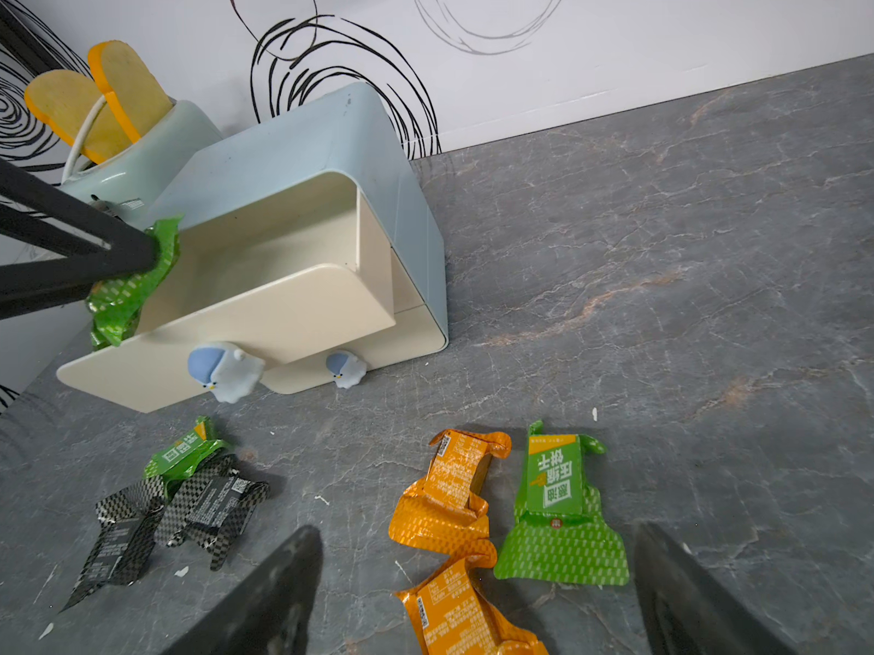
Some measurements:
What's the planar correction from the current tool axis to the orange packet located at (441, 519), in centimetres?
Move the gripper 2.4cm to the left and 10.8cm down.
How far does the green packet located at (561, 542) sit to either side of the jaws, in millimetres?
From here, 43mm to the right.
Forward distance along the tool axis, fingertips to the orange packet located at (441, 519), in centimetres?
8.6cm more.
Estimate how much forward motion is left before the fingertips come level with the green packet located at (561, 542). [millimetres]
67mm.
